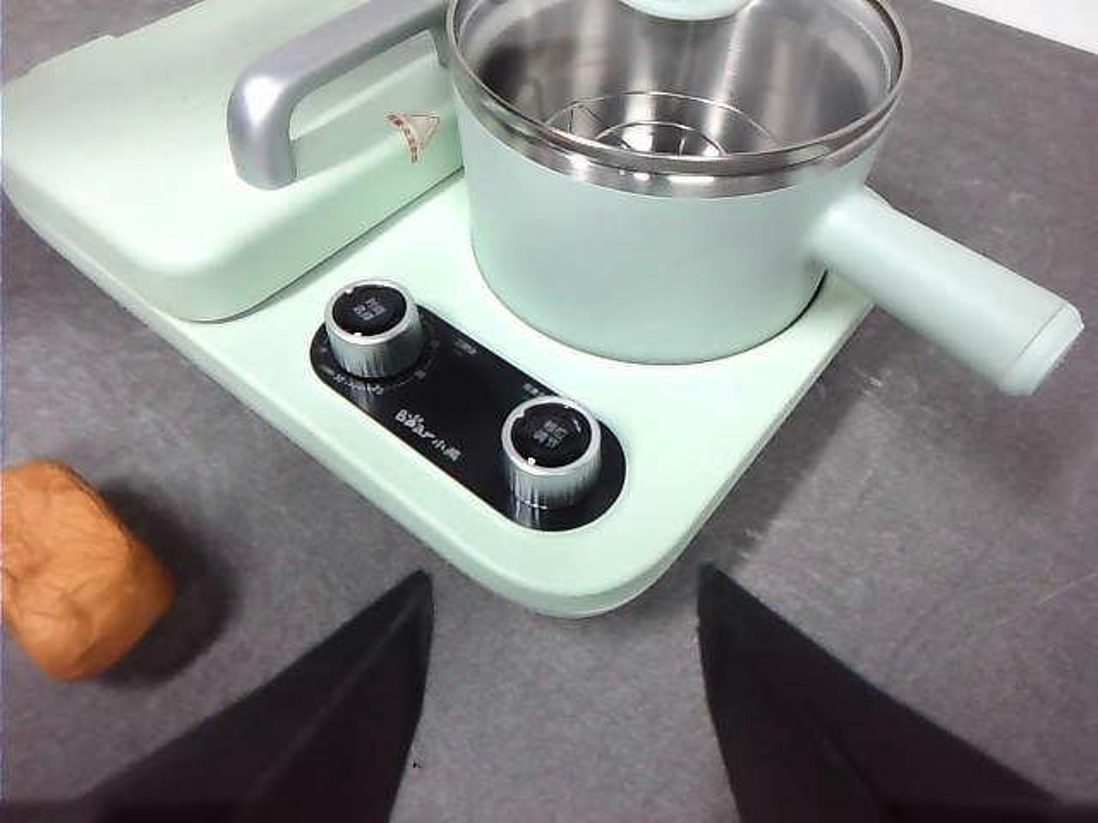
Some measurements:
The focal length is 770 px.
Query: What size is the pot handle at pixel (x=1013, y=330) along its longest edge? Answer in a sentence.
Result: Taking its longest dimension, the pot handle at pixel (x=1013, y=330) measures about 0.082 m.
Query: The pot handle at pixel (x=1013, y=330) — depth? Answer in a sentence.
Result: The photo places the pot handle at pixel (x=1013, y=330) at a depth of 0.227 m.
